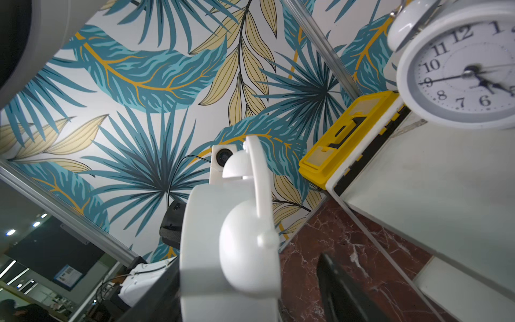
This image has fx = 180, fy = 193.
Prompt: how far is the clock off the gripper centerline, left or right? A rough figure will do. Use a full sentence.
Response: With respect to the gripper tips, the lateral displacement of the clock is 14 cm to the right.

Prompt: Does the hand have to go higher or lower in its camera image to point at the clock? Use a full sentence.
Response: For the fingers to point right at the clock, the wrist-cam view says move up.

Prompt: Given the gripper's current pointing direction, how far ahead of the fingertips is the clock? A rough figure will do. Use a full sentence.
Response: In the pointing direction, the distance still to close between the jaws and the clock is 8 cm.

